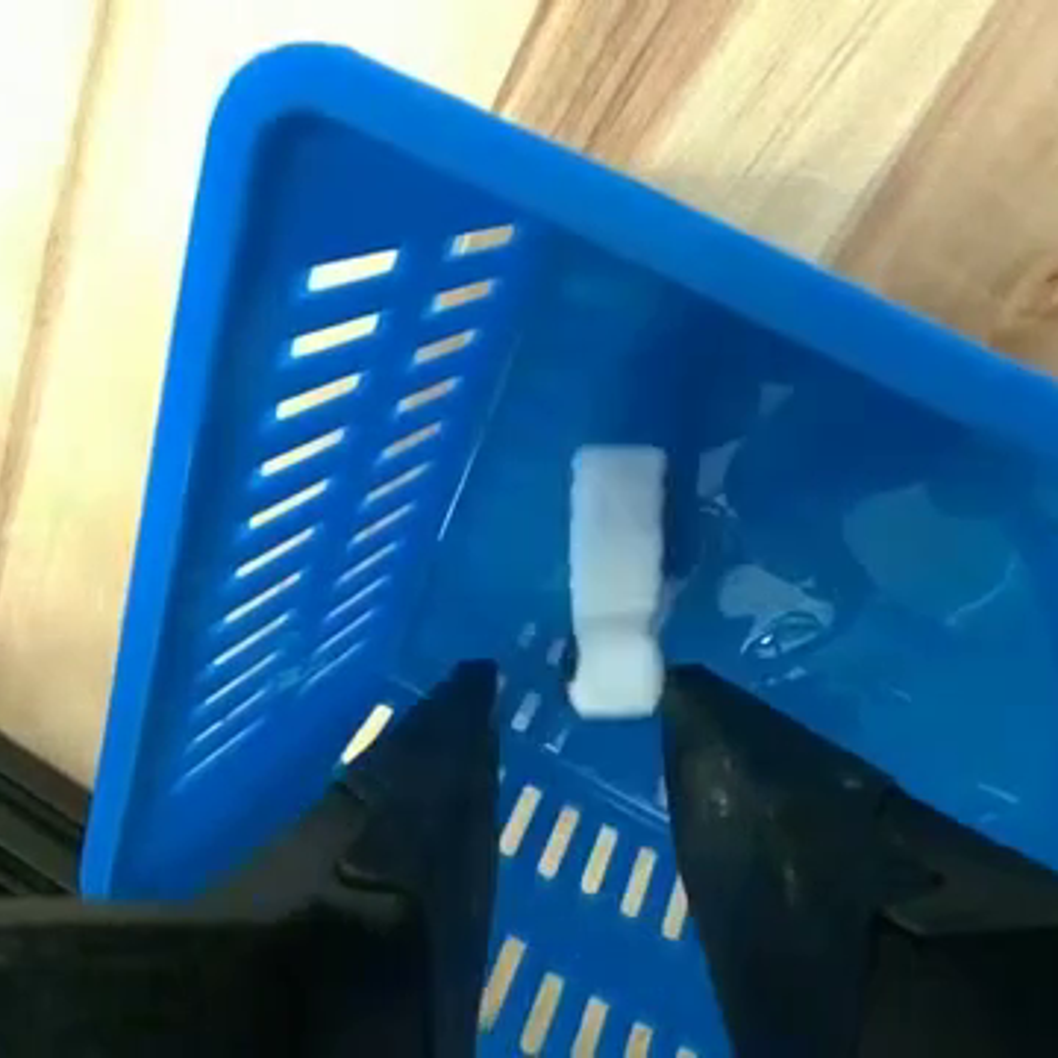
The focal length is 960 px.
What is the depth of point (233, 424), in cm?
8.7
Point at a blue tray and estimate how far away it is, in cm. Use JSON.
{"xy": [342, 383], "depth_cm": 10.4}
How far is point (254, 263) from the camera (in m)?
0.077
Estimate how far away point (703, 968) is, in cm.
14.5
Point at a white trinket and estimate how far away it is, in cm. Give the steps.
Pixel: (612, 577)
Opposite edges: (614, 718), (618, 445)
Apparent size = √((618 - 614)² + (718 - 445)²) = 273 px
Actual size ≈ 3.6 cm
Distance = focal length × actual size / apparent size = 960 × 3.6 / 273 = 12.7 cm
